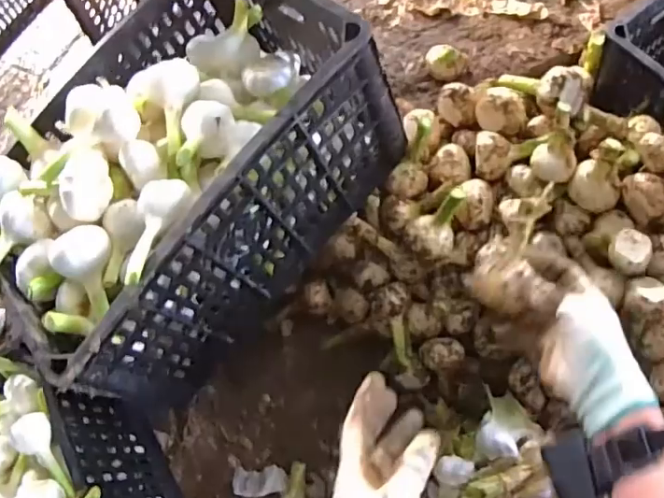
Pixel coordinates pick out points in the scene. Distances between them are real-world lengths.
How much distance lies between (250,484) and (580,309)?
0.508 meters

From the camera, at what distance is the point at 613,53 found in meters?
0.624

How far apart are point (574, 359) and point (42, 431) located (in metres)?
0.540

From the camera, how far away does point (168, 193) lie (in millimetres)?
508

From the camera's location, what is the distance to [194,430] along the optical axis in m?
0.760

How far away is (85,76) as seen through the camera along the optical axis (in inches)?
24.16

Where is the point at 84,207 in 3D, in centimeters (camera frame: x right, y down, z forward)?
(-24.1, -3.9, 52.1)

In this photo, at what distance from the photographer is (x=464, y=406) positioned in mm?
668

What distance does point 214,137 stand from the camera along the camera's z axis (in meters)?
0.551

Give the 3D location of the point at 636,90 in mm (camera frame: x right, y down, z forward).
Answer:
(396, -215, 664)

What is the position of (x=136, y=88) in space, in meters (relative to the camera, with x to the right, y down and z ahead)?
(-0.219, -0.173, 0.590)

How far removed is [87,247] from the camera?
1.660 feet

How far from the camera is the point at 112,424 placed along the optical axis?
0.674 metres

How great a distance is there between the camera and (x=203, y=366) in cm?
67.4
